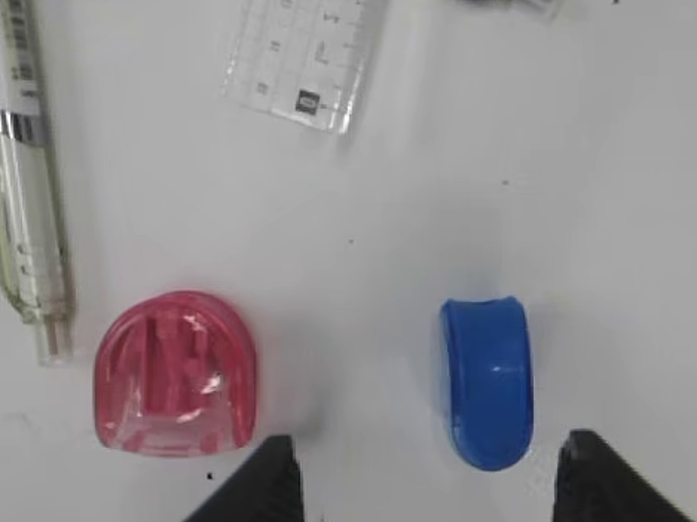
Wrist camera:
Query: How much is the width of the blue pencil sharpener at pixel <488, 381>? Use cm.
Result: about 2.0 cm
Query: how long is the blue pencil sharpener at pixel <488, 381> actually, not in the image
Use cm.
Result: about 4.0 cm
